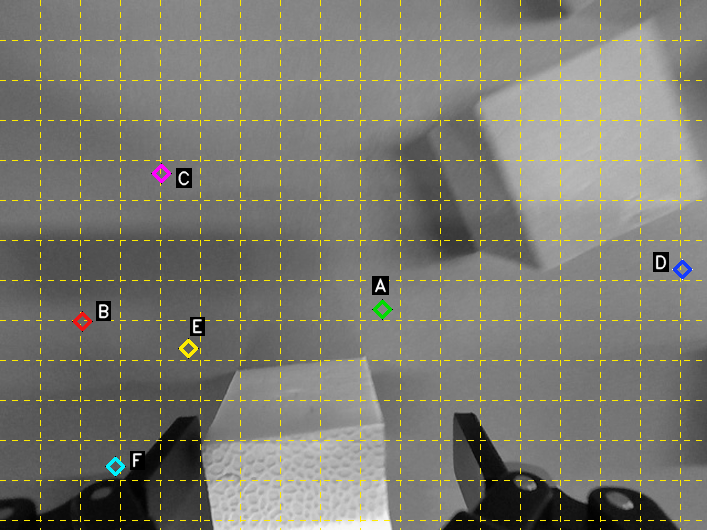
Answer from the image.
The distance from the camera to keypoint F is 0.201 meters.
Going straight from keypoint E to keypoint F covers 0.069 meters.
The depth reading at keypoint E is 0.194 meters.
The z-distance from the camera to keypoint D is 0.207 meters.
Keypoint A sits 0.198 meters from the camera.
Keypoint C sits 0.182 meters from the camera.
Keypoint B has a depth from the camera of 0.189 meters.
